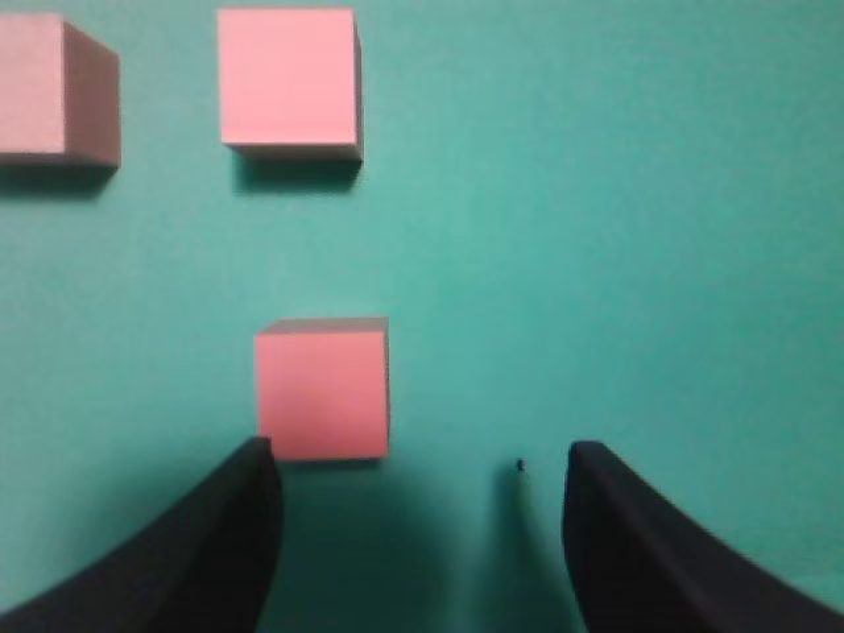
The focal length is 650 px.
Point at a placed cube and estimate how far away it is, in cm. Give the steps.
Pixel: (323, 391)
Edge pixels: (257, 391), (387, 388)
Apparent size = sqrt((387 - 257)^2 + (391 - 388)^2) = 130 px
True size ≈ 3.0 cm
Distance = focal length * true size / apparent size = 650 * 3.0 / 130 = 15.0 cm
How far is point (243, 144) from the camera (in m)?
0.147
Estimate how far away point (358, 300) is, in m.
0.178
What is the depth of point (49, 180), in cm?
17.3
